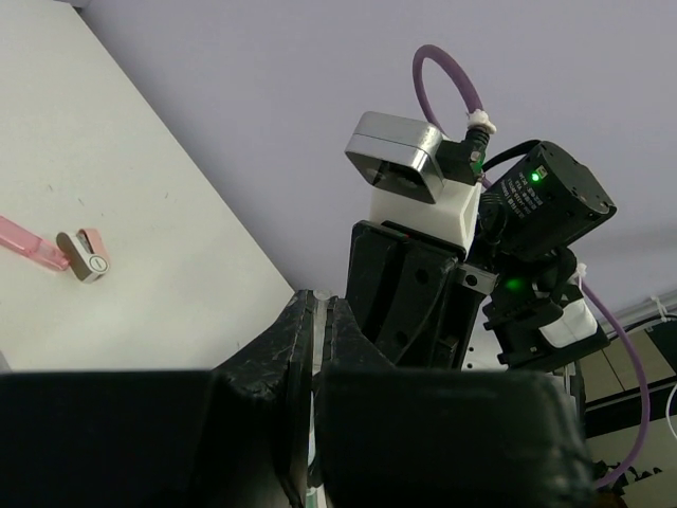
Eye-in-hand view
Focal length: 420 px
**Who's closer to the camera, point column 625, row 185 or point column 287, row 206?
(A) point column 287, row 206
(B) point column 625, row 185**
B

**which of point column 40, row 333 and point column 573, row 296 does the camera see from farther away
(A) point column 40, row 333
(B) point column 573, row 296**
A

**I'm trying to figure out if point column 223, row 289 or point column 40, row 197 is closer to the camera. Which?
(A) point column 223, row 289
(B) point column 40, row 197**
B

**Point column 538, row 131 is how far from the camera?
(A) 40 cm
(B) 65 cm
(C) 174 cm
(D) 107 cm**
B

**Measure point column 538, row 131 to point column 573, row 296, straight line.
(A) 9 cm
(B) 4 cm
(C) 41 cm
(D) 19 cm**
C

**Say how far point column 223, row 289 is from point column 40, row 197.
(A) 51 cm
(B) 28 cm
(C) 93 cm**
B

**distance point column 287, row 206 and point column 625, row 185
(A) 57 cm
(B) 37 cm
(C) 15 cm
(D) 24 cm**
A

